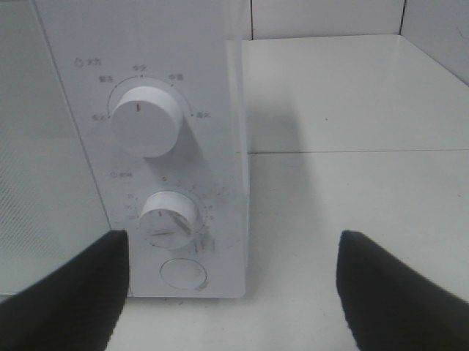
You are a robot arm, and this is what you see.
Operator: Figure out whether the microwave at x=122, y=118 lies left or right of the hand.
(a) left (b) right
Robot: a
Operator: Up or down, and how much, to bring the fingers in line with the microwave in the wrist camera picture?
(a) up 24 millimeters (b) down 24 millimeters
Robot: a
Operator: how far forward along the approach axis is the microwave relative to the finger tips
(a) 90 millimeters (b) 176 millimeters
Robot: a
